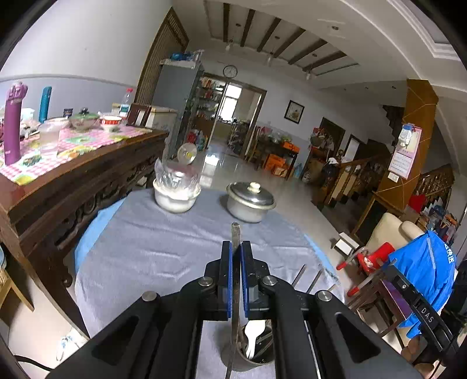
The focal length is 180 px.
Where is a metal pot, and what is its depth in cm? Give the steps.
Location: (248, 203)
Opposite edges: (227, 202), (275, 202)
Apparent size = 275 − 227 = 48 px
Physical size ≈ 19.9 cm
Distance from the camera = focal length × physical size ÷ apparent size = 180 × 19.9 ÷ 48 = 74.6 cm
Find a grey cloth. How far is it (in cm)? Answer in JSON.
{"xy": [148, 247], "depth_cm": 43.9}
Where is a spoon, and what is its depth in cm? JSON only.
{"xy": [255, 326], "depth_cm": 22.8}
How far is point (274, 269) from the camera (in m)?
0.52
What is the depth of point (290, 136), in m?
4.63
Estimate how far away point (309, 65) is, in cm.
284.5
